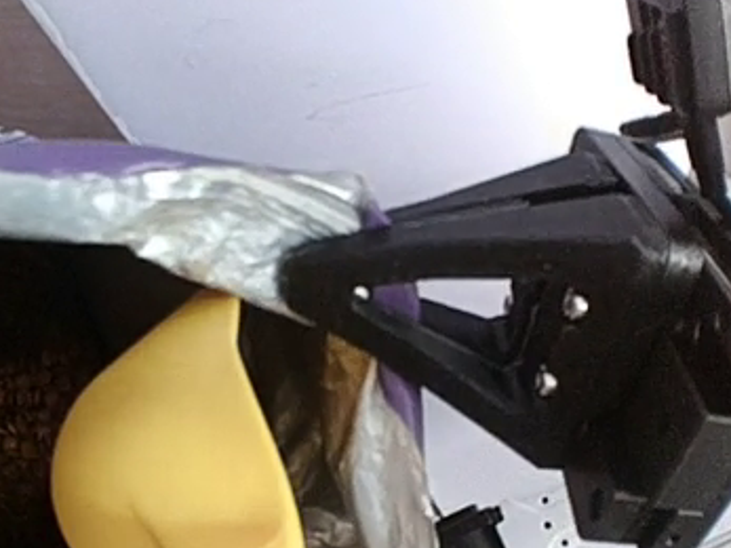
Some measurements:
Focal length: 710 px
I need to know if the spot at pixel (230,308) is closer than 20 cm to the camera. Yes
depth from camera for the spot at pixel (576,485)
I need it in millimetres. About 160 mm
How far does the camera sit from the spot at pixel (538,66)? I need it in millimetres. About 653 mm
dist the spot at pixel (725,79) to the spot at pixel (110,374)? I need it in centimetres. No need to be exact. About 13 cm
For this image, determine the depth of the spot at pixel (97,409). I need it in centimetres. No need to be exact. About 12 cm
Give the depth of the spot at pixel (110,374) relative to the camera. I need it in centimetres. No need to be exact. About 13 cm
